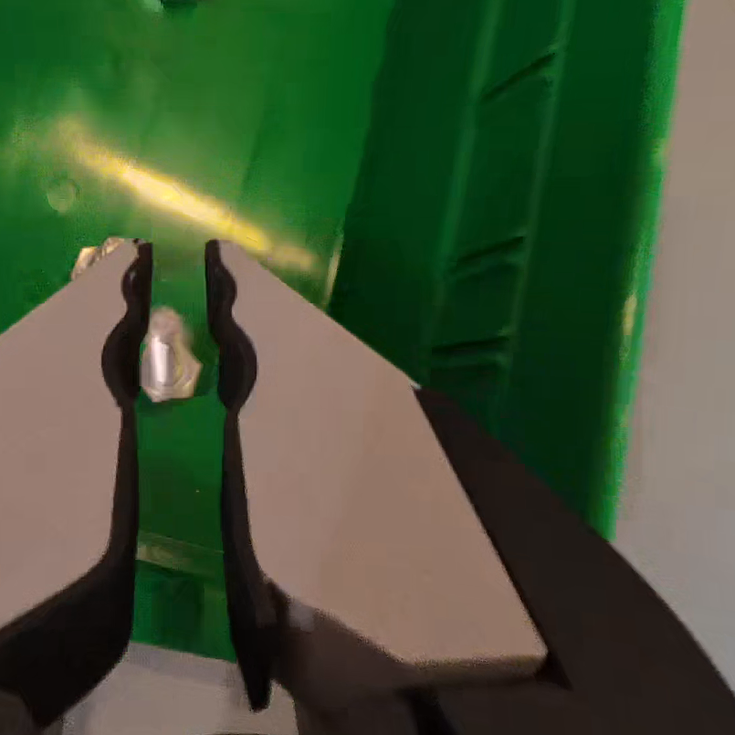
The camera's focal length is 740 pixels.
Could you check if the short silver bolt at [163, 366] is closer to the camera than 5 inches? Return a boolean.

false

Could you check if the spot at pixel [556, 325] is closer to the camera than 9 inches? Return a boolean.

true

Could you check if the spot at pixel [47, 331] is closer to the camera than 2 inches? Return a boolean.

false

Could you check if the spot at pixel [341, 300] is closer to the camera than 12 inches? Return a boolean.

true

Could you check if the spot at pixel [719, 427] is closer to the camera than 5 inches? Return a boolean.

false

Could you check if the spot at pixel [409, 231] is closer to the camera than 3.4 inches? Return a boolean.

false

